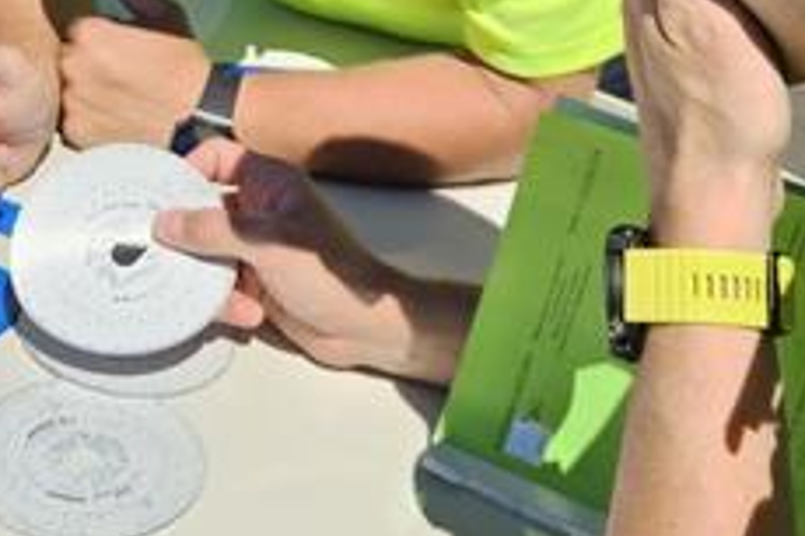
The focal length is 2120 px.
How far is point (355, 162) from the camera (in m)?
1.229
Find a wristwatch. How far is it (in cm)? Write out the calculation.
Location: (691, 289)
Opposite edges: (603, 285), (789, 289)
Apparent size = √((789 − 603)² + (289 − 285)²) = 186 px
Physical size ≈ 7.1 cm
Depth = focal length × physical size ÷ apparent size = 2120 × 7.1 ÷ 186 = 80.9 cm
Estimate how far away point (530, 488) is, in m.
0.954
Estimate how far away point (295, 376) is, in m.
1.029
